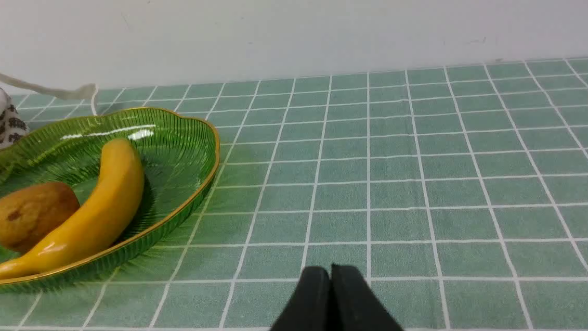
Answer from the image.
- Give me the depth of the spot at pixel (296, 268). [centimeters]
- 35.1 centimeters
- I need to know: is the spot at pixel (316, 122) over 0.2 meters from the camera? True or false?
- True
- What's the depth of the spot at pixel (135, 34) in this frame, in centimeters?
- 62.4 centimeters
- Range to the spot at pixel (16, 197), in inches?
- 15.1 inches
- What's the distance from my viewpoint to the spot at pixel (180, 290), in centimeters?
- 34.7 centimeters
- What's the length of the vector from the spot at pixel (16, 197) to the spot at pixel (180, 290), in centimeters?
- 15.5 centimeters
